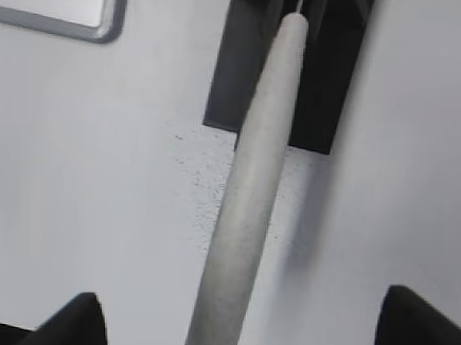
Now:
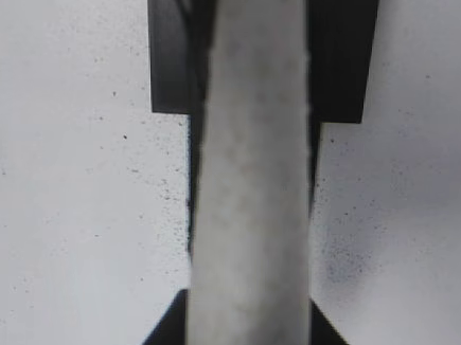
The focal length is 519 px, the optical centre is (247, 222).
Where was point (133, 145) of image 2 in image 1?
[183, 144]
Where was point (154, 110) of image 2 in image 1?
[203, 123]
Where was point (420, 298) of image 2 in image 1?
[352, 289]
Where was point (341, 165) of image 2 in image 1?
[313, 182]
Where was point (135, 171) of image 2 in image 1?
[180, 162]
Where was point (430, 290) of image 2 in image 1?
[360, 284]
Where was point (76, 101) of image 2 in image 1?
[156, 110]
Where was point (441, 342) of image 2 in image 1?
[364, 327]
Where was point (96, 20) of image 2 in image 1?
[182, 65]
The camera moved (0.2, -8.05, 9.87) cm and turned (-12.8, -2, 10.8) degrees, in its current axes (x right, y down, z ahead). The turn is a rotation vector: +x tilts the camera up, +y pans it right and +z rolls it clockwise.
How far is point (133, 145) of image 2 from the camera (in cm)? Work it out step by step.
Match in image 1: (183, 144)
Lens distortion: small
With the camera's turn undone = (183, 144) rotated by (12.8, 2, -10.8) degrees = (173, 33)
Shift in y = 33 - 145 = -112 px
Pixels from centre = 33 - 222 = -189 px
Depth = (focal length × move down - pixels from centre × move ahead) / shift = (519 × (-8.05) - (-189) × 9.87) / (-112) = (-4177.95 - (-1865.43)) / (-112) = -2312.52 / (-112) = 20.6 cm
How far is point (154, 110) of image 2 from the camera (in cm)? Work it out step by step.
Match in image 1: (203, 123)
Lens distortion: small
With the camera's turn undone = (203, 123) rotated by (12.8, 2, -10.8) degrees = (188, 6)
Shift in y = 6 - 110 = -104 px
Pixels from centre = 6 - 222 = -216 px
Depth = (focal length × move down - pixels from centre × move ahead) / shift = (519 × (-8.05) - (-216) × 9.87) / (-104) = (-4177.95 - (-2131.92)) / (-104) = -2046.03 / (-104) = 19.7 cm
